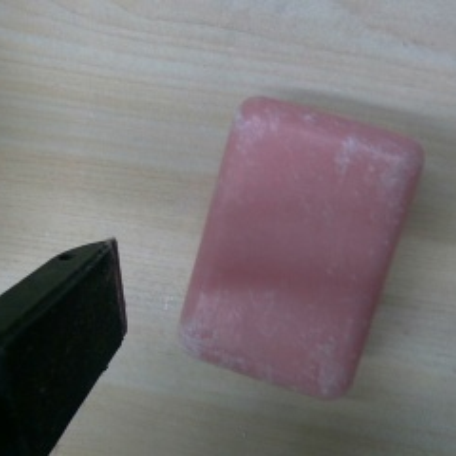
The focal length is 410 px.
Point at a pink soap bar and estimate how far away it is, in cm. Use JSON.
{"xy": [318, 173], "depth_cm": 10.7}
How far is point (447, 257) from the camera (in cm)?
13.5
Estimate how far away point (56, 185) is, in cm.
14.6
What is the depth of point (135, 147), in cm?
14.2
